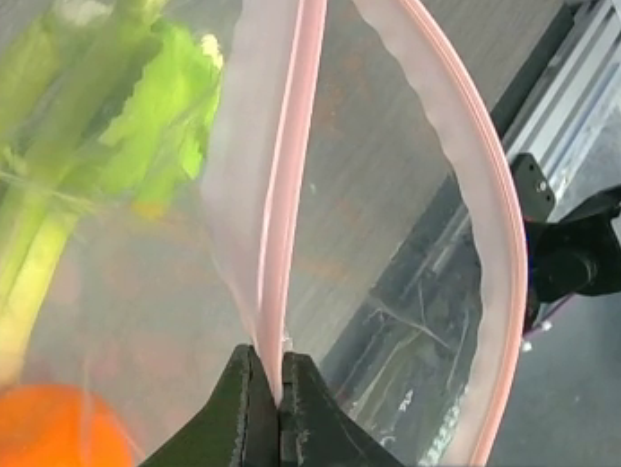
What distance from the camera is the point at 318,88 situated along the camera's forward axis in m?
0.506

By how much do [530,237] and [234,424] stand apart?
20.26 inches

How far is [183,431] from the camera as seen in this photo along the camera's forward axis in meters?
0.094

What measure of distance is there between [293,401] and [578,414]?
725 millimetres

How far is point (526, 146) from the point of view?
0.665m

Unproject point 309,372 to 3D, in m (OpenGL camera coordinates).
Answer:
(0.000, -0.025, -0.125)

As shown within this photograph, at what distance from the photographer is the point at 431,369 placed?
1.955 ft

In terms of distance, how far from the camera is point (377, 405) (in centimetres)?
55.9

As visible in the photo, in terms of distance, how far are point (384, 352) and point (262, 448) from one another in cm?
48.3

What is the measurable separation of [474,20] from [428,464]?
0.380 m

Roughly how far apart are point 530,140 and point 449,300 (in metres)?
0.179

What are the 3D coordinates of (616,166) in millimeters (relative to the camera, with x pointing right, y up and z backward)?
(328, 72, -768)

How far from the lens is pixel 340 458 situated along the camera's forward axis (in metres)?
0.085

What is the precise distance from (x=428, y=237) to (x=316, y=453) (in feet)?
1.682

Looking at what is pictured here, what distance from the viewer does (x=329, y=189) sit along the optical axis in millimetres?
519

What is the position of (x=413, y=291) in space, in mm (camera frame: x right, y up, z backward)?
(85, -48, -581)

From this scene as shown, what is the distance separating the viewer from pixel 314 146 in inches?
19.98

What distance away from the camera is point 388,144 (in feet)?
1.819
